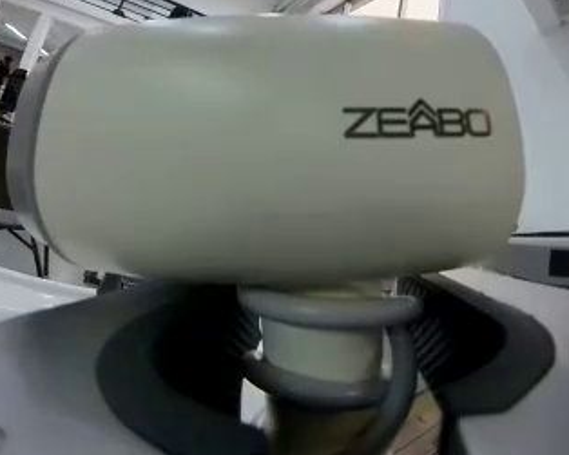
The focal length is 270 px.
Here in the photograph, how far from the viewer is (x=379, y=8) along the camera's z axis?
357.5cm

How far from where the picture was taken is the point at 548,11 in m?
1.05

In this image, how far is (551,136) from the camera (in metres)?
1.47

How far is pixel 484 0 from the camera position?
169.0 cm

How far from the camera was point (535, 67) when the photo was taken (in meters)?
1.46

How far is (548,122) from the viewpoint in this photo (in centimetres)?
147.6

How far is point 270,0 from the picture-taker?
5410 mm
